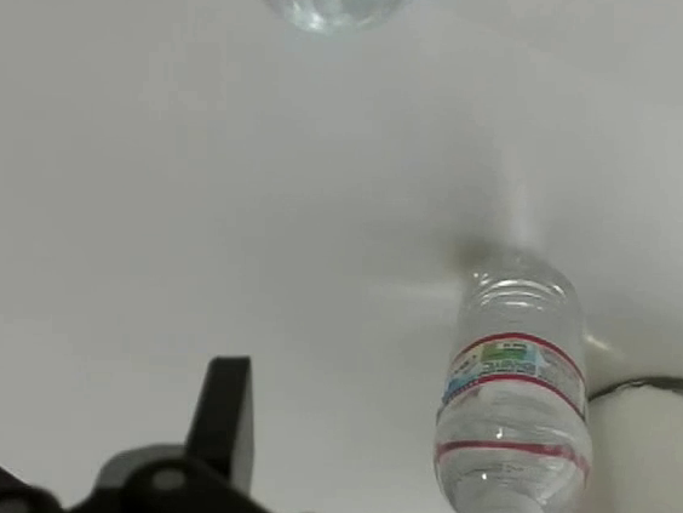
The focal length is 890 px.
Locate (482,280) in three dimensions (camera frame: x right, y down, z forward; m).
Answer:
(0.075, 0.013, 0.476)

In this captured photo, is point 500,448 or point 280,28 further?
point 280,28

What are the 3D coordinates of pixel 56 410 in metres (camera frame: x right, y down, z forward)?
(-0.193, 0.104, 0.594)

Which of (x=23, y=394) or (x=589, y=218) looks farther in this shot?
(x=23, y=394)

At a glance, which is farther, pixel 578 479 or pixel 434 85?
pixel 434 85

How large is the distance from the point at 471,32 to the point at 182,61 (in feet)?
0.510

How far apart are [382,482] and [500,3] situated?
29.8 cm

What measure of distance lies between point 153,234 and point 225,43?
0.408ft

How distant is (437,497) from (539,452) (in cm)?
22.5

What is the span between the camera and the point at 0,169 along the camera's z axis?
0.534m

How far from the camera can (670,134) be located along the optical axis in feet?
1.447

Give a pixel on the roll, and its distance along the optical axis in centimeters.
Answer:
(670, 502), 39.9 centimeters

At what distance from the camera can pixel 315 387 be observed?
54.3 cm

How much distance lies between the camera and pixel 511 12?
43.5cm

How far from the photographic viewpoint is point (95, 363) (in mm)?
573

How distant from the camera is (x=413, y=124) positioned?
0.467 meters

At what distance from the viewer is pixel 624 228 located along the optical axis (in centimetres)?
46.4

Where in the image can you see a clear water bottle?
(515, 381)

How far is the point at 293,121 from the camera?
1.579 feet
